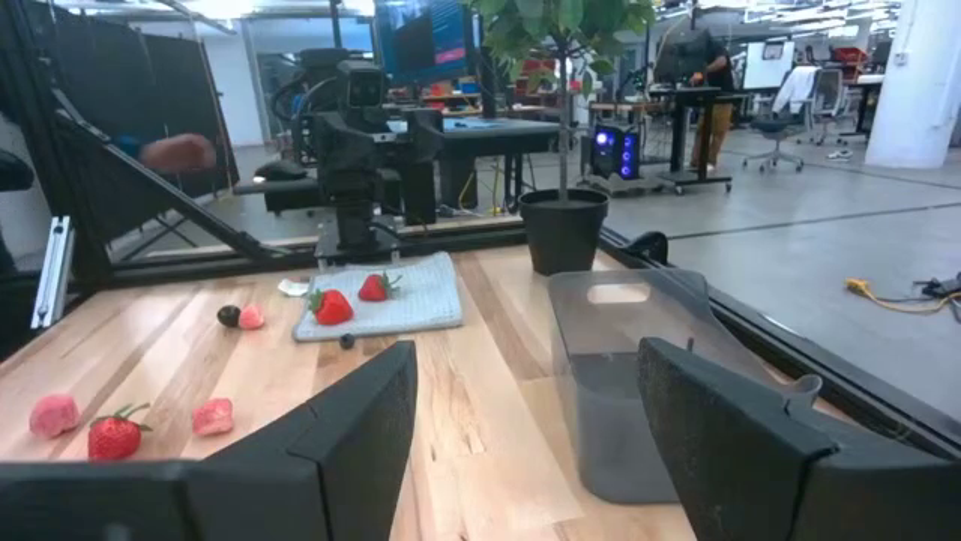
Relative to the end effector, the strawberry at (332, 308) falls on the left.
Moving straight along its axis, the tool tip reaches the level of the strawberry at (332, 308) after 0.375 metres.
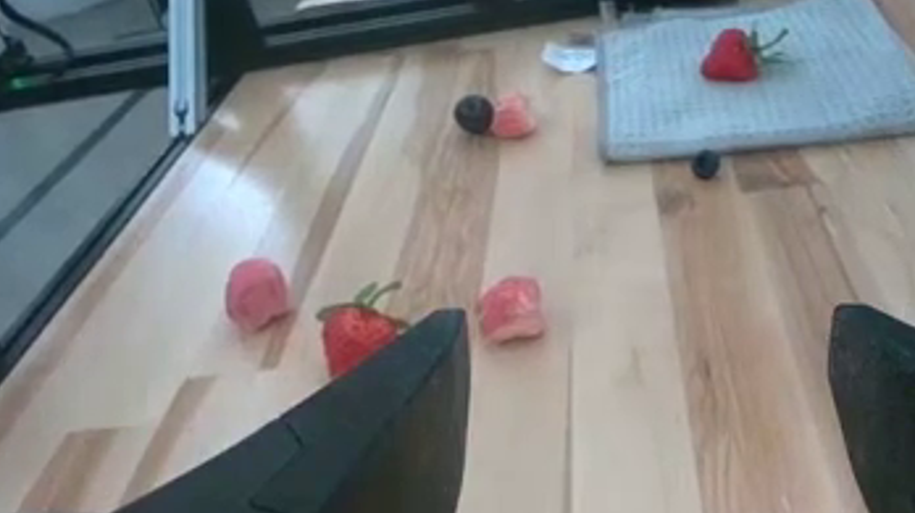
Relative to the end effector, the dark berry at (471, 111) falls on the left.
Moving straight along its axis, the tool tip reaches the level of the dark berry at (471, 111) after 0.418 metres.
